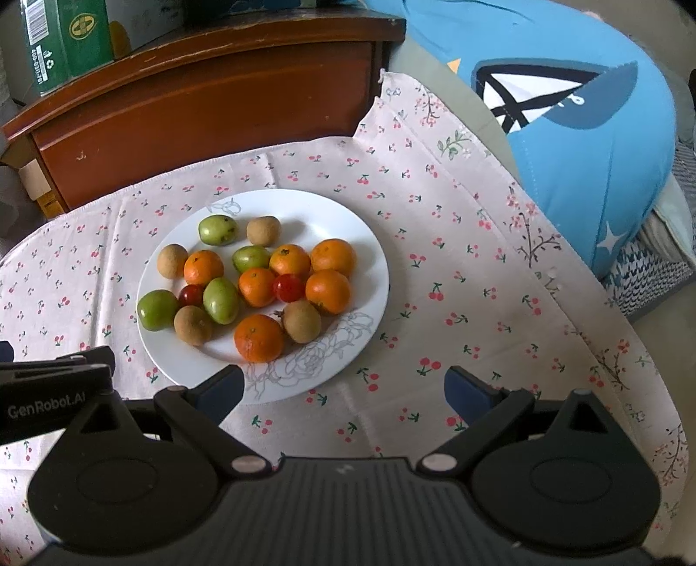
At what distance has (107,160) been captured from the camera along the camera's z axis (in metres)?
0.295

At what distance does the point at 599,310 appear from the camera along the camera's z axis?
171 mm

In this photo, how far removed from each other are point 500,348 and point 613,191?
141 millimetres

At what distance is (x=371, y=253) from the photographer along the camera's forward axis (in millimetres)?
261

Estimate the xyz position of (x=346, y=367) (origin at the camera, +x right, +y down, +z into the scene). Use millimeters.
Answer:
(2, 51, 218)

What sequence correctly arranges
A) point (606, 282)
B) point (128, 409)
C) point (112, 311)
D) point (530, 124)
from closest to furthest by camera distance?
point (128, 409) → point (530, 124) → point (606, 282) → point (112, 311)

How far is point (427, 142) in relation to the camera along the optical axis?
28.5 cm

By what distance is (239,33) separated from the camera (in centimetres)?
23.2

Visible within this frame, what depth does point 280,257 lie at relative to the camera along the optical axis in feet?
0.778

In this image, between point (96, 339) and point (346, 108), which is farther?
point (346, 108)

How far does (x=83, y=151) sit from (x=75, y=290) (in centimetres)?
17.5

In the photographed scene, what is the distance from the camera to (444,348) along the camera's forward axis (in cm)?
22.5

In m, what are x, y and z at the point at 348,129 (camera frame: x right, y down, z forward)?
(0.007, -0.212, 0.386)

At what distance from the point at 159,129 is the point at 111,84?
0.089 meters

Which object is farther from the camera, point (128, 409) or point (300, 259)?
point (300, 259)

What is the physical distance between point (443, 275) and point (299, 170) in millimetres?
199

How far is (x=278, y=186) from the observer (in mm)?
329

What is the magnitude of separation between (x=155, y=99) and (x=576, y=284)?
0.429 m

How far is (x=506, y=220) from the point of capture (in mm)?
225

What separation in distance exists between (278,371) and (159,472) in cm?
15.8

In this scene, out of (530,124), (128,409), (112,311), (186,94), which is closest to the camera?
(128,409)

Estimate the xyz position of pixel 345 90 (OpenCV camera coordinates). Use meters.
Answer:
(0.002, -0.244, 0.338)
